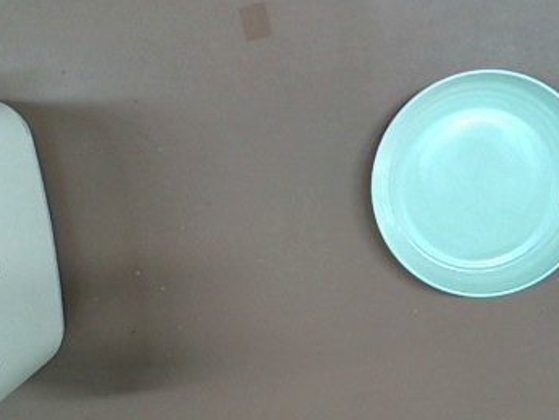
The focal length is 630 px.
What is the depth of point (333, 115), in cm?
56.1
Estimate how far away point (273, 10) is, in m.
0.548
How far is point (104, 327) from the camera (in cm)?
59.1
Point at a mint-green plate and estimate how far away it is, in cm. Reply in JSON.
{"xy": [487, 172], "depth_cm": 56.0}
